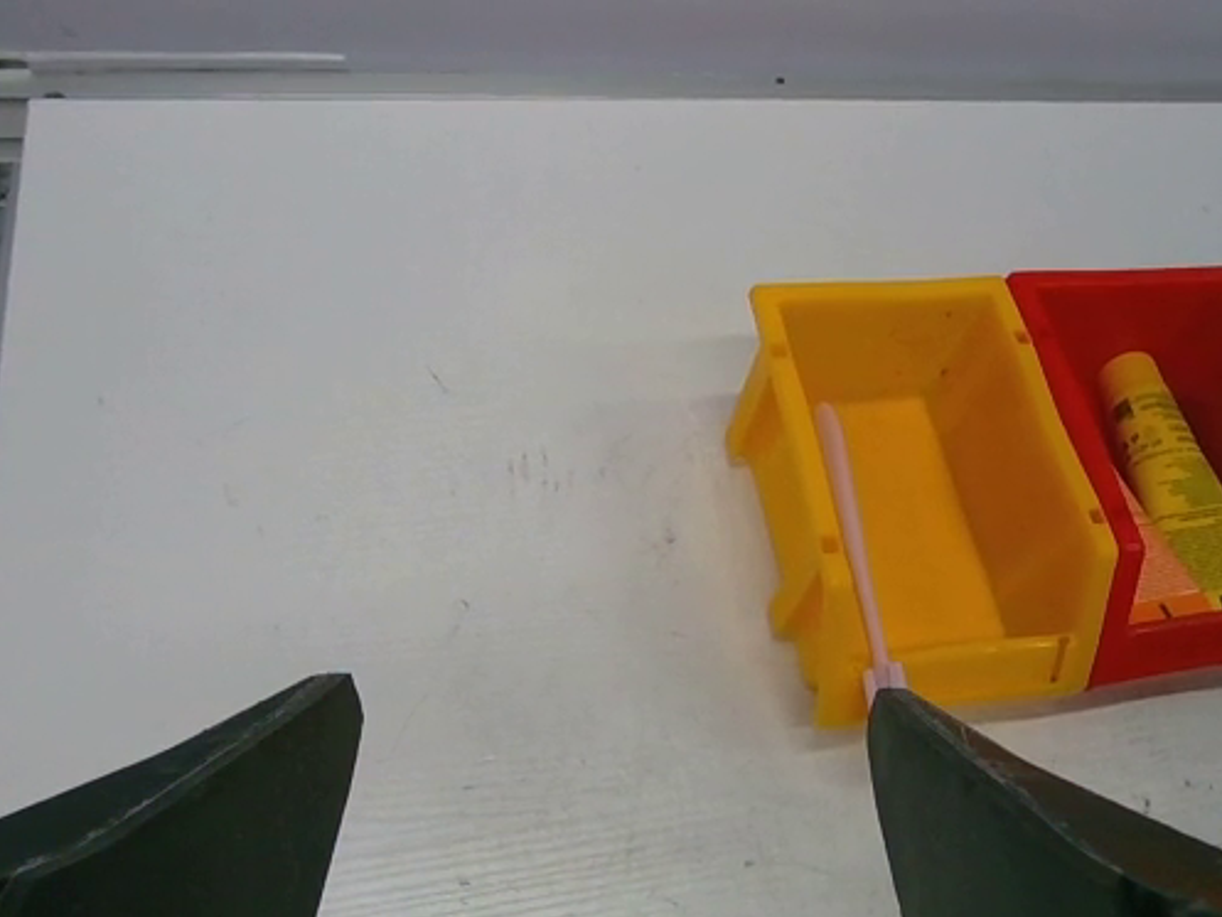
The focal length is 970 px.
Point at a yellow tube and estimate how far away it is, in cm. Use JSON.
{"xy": [1178, 490], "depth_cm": 43.8}
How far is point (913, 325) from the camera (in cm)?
43.1
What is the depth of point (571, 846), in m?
0.375
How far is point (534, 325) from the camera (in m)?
0.476
